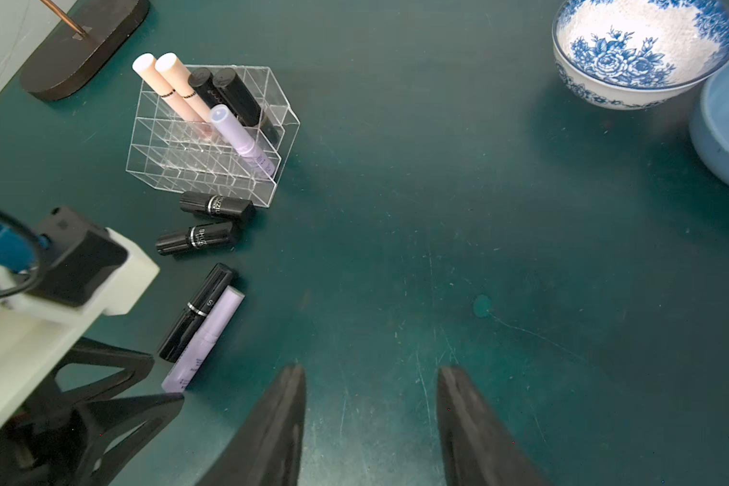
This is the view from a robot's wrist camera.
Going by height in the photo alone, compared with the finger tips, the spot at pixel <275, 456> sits lower.
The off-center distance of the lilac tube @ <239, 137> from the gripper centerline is 10.7 cm left.
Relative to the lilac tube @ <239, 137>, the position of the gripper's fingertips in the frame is lower.
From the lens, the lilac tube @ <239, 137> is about 27.5 cm away.
